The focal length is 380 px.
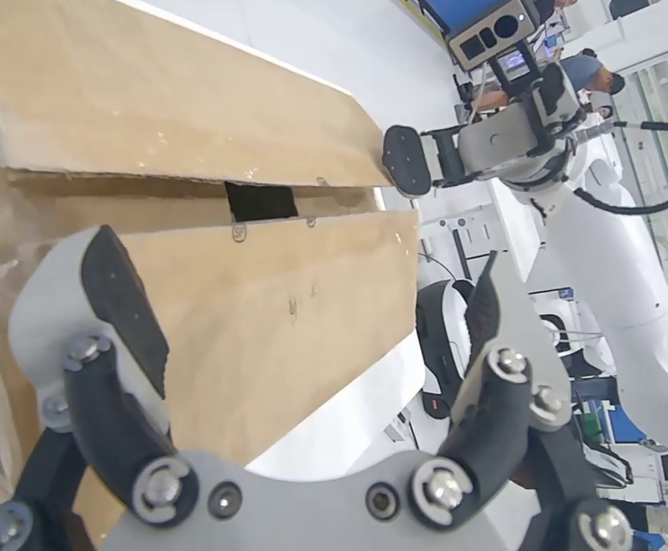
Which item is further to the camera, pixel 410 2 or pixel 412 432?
pixel 410 2

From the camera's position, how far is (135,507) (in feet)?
0.19

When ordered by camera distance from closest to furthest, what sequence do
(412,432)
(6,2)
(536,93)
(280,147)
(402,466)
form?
1. (402,466)
2. (6,2)
3. (280,147)
4. (536,93)
5. (412,432)

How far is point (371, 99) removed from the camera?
2372mm

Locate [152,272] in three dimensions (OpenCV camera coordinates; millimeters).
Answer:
(-69, -1, 139)

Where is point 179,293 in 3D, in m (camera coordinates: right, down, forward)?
(-0.063, 0.008, 0.150)

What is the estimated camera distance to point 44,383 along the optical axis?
0.08 metres

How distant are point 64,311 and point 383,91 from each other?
285.4cm

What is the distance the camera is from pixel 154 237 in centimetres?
13.8

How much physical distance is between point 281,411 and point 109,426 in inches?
5.84

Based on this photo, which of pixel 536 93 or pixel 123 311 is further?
pixel 536 93

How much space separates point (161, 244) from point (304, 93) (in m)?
0.19

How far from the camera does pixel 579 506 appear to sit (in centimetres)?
6.8

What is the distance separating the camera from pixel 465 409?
0.09m

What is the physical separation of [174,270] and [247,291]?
0.146 ft

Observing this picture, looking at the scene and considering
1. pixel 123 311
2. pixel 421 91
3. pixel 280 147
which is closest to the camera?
pixel 123 311

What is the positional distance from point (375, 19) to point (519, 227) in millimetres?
2059

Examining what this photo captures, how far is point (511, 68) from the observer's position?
1.027 feet

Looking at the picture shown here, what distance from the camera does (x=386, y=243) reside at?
32.9 cm

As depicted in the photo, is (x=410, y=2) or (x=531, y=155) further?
(x=410, y=2)

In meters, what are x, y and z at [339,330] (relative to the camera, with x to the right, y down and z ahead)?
(0.004, 0.037, 0.260)

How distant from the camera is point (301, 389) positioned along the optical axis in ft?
0.73
